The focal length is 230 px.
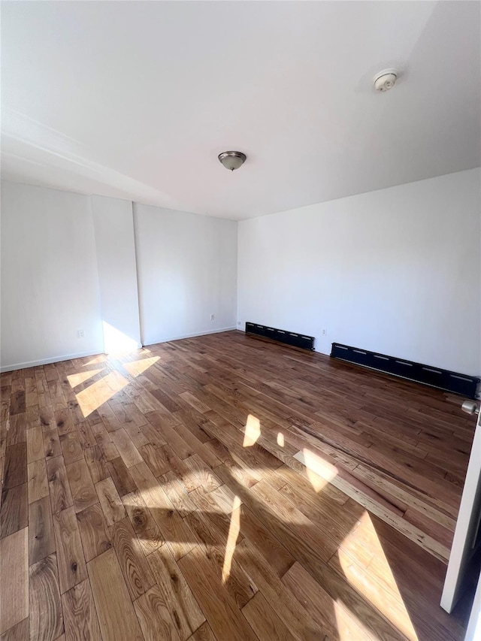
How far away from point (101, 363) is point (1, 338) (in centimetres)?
124

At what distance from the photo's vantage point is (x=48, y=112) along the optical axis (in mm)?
1689

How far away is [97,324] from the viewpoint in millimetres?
3854

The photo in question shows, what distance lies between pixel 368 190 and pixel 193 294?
343 cm

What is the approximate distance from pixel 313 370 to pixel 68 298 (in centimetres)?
379

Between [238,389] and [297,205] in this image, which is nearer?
[238,389]

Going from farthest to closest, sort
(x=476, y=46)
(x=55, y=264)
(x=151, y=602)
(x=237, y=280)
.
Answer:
(x=237, y=280) > (x=55, y=264) > (x=476, y=46) > (x=151, y=602)

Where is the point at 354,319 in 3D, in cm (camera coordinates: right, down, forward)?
(174, -1, 358)

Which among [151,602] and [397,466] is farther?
[397,466]

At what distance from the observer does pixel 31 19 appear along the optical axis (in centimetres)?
107

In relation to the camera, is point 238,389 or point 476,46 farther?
point 238,389

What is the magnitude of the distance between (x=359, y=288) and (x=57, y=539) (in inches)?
153

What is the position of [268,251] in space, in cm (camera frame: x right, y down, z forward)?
(57, -139, 473)

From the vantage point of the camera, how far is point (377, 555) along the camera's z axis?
115 cm

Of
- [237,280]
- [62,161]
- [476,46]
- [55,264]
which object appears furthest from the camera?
[237,280]

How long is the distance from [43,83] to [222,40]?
1143 millimetres

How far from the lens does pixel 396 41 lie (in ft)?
3.79

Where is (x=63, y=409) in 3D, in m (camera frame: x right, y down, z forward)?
(-1.76, 0.88, 2.33)

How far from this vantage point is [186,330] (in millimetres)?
4906

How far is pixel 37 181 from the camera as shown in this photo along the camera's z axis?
9.81ft

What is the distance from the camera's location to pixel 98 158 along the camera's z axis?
2.37 meters

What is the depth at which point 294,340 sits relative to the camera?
4410 mm

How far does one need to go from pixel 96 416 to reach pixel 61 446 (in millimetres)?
379
